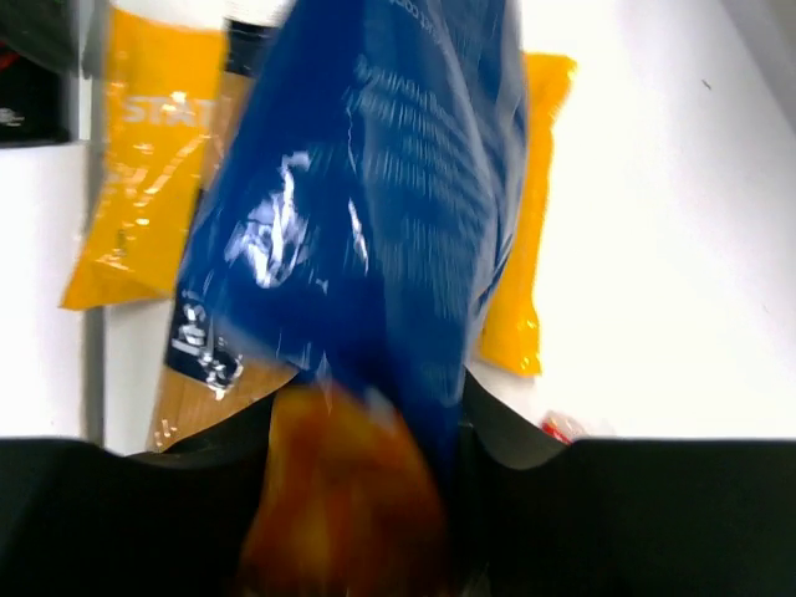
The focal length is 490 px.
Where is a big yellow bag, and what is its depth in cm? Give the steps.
Location: (510, 335)
Endpoints: (508, 369), (544, 55)
Size in pixels = sqrt((544 - 508)^2 + (369 - 55)^2) = 316 px
True size: about 18.8 cm
Distance from the camera = focal length * true size / size in pixels = 490 * 18.8 / 316 = 29.2 cm
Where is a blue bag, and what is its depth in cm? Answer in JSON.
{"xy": [350, 245], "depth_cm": 7.0}
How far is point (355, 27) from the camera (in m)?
0.070
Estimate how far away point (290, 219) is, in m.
0.069
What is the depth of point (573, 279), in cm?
29.8
